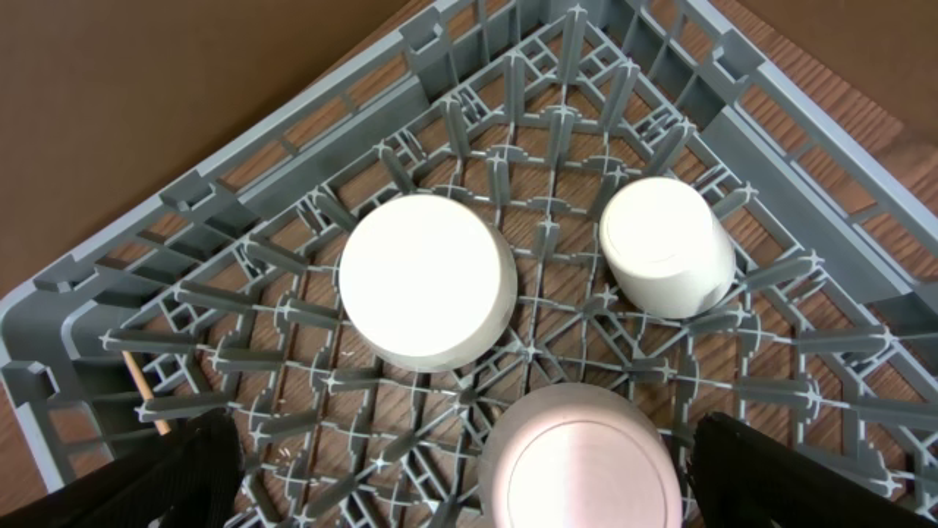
- How far is the cup at (666, 244) in front of your fingers, counting only the gripper's forward direction?
- 16.0 centimeters
- I need the approach-axis distance from the fingertips to the thin wooden stick.
- 21.8 centimeters
- Depth of the grey dish rack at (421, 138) from the viewer?
- 39.8 centimeters
- left/right distance from the fingertips to the cup at (666, 244)
- 10.5 centimeters to the right
- how far left right up down to get on the grey dish rack
- 3.9 centimeters to the left, 0.0 centimeters up
